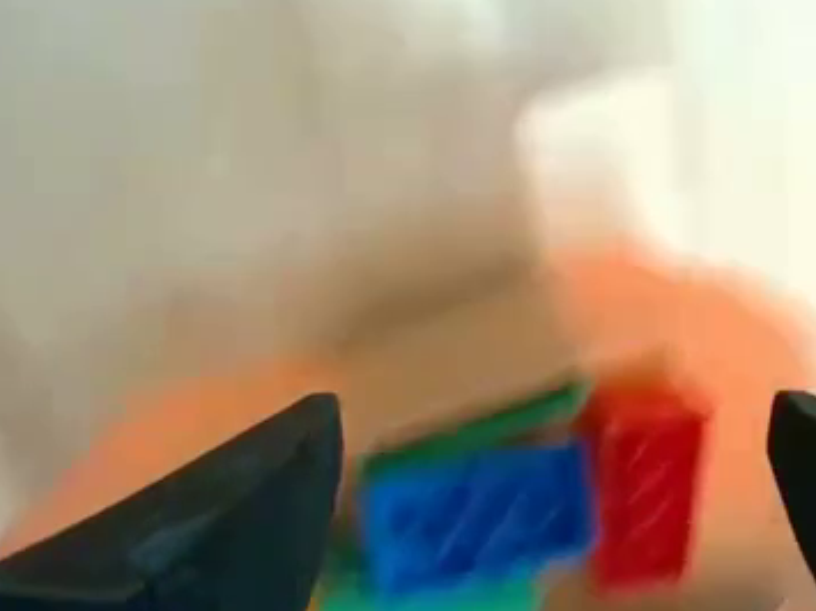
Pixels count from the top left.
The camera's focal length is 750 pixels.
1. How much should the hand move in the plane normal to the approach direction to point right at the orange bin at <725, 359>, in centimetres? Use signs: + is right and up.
6, -4
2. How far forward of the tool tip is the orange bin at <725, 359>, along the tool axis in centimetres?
12
